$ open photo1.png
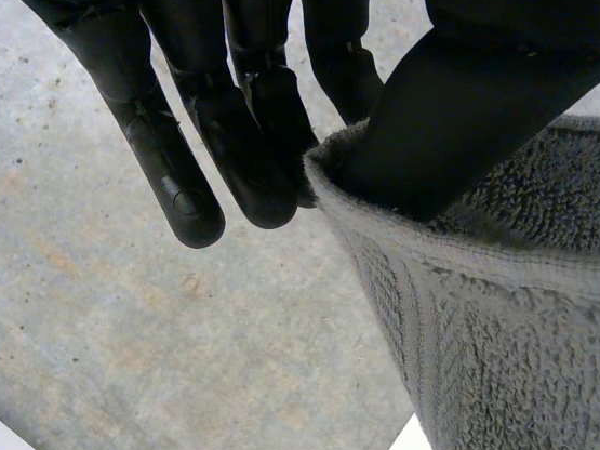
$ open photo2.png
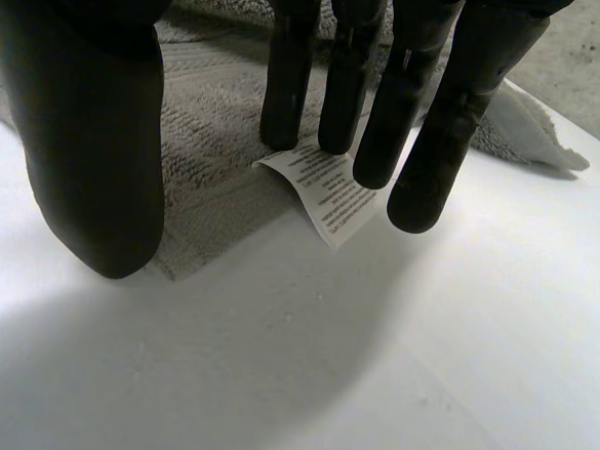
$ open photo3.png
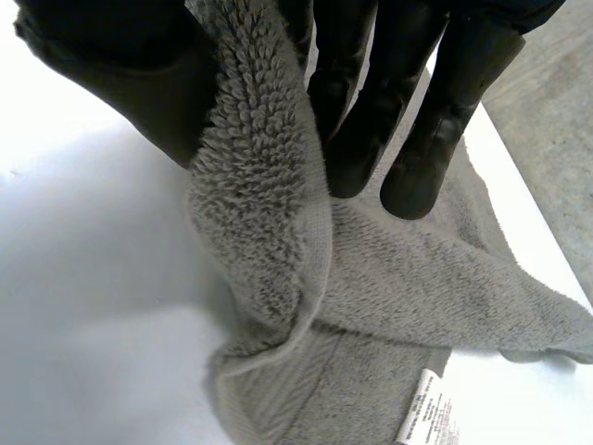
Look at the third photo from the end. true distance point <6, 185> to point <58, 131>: 11.6 centimeters.
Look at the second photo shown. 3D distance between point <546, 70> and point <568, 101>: 5.0 centimeters.
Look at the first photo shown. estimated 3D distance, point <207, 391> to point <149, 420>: 9.5 centimeters.
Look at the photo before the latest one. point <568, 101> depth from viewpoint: 52.7 centimeters.
